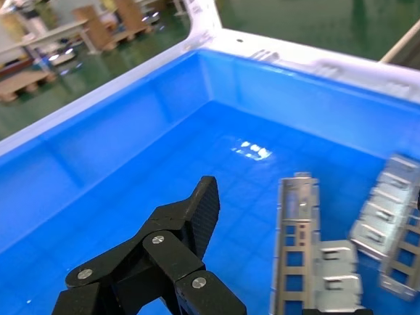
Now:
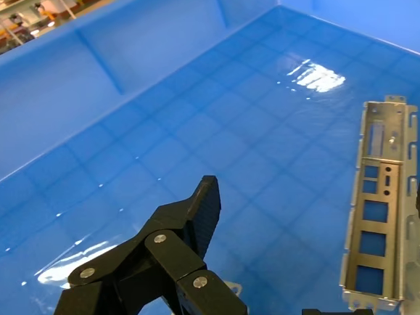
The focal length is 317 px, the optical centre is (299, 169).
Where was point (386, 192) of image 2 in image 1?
[302, 244]
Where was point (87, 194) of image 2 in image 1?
[55, 276]
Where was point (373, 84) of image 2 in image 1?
[289, 161]
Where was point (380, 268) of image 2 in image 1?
[300, 300]
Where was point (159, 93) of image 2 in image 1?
[114, 182]
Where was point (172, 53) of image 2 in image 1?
[124, 147]
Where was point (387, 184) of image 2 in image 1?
[302, 238]
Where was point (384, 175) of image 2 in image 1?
[299, 231]
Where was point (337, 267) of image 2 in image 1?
[269, 304]
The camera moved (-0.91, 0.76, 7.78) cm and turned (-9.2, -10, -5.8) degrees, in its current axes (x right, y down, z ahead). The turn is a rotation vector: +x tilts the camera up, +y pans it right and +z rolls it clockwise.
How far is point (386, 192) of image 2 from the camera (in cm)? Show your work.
Match in image 1: (302, 244)
Lens distortion: small
Corrected for the turn = (302, 244) rotated by (9.2, 10, 5.8) degrees = (352, 195)
Shift in x = 352 − 386 = -34 px
Pixels from centre = 352 − 299 = 53 px
Depth = (focal length × move right − pixels from centre × move ahead) ÷ shift = (317 × (-0.91) − 53 × 7.78) ÷ (-34) = (-288.47 − 412.34) ÷ (-34) = -700.81 ÷ (-34) = 20.6 cm
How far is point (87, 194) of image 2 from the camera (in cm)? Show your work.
Match in image 1: (55, 276)
Lens distortion: small
Corrected for the turn = (55, 276) rotated by (9.2, 10, 5.8) degrees = (134, 195)
Shift in x = 134 − 87 = 47 px
Pixels from centre = 134 − 299 = -165 px
Depth = (focal length × move right − pixels from centre × move ahead) ÷ shift = (317 × (-0.91) − (-165) × 7.78) ÷ 47 = (-288.47 − (-1283.7)) ÷ 47 = 995.23 ÷ 47 = 21.2 cm
